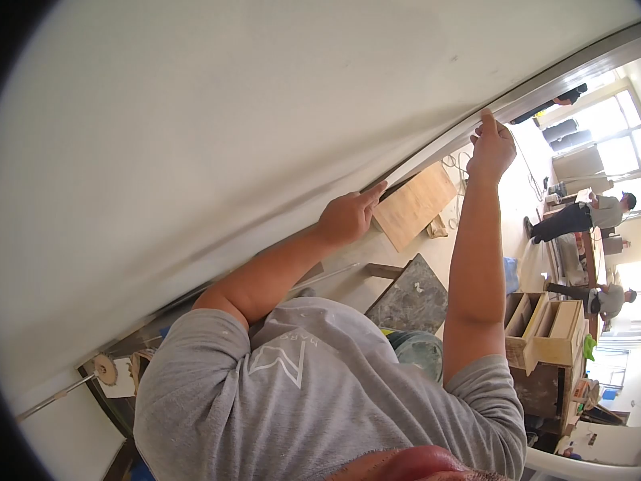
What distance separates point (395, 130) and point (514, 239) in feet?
8.614

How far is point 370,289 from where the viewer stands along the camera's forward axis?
149.8cm

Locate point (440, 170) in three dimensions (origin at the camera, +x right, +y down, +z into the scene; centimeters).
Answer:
(73.0, -43.4, 133.9)

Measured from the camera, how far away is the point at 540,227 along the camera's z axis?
2079mm

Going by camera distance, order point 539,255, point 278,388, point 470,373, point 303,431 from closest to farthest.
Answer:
point 303,431 → point 278,388 → point 470,373 → point 539,255

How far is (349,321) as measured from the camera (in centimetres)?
39.4

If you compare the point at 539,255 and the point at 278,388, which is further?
the point at 539,255

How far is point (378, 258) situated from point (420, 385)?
1.303 m

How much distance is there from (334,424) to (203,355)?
0.140 m

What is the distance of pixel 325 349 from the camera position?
0.292 meters

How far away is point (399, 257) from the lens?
158.4cm

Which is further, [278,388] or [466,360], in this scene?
[466,360]

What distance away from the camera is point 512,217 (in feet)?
6.631

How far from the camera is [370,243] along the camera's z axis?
156.1 centimetres

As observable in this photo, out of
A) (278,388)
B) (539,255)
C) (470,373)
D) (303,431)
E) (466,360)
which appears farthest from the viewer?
(539,255)

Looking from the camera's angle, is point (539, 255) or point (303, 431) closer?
point (303, 431)

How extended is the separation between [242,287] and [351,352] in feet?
0.622

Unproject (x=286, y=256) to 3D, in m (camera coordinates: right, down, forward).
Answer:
(-0.055, 0.026, 0.401)

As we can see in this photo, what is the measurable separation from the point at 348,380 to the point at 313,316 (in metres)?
0.162

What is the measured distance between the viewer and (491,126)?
0.280 m

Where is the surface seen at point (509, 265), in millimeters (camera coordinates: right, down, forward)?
(1817, 241, 1851)

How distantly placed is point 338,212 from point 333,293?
114.4 cm

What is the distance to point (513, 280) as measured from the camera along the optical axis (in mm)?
1861
